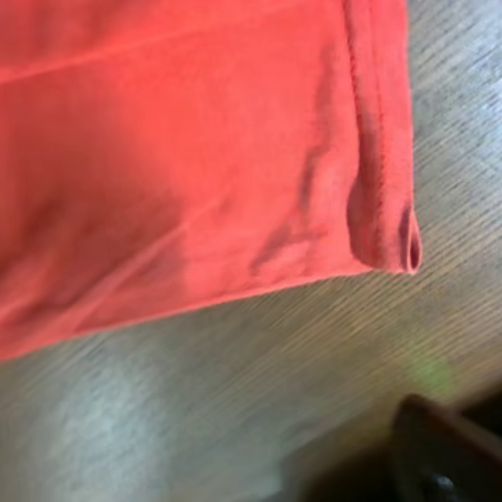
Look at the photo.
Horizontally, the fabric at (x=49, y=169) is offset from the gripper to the left.
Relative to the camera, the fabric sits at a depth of 15 centimetres.
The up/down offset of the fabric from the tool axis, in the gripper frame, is 3 centimetres up.
